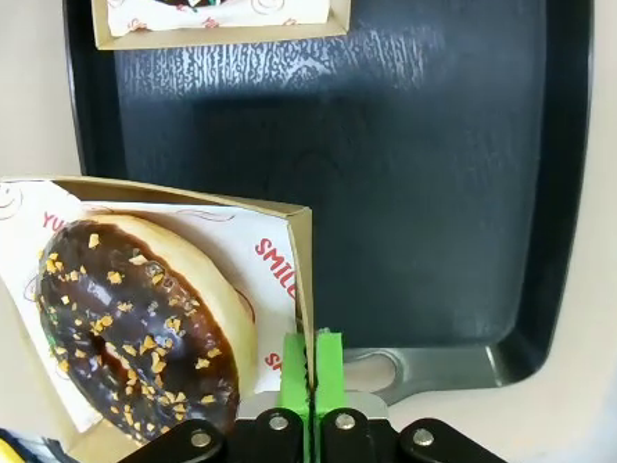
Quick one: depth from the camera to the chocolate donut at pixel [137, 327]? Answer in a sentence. The distance from the camera to the chocolate donut at pixel [137, 327] comes out to 139 millimetres.
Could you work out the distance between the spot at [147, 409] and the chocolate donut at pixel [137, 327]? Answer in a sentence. The actual distance between the spot at [147, 409] and the chocolate donut at pixel [137, 327] is close to 31 millimetres.
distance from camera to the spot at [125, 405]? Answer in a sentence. Looking through the camera, the spot at [125, 405] is about 153 millimetres away.
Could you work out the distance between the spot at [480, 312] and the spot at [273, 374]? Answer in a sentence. Measured in 3D, the distance from the spot at [480, 312] to the spot at [273, 374] is 207 millimetres.
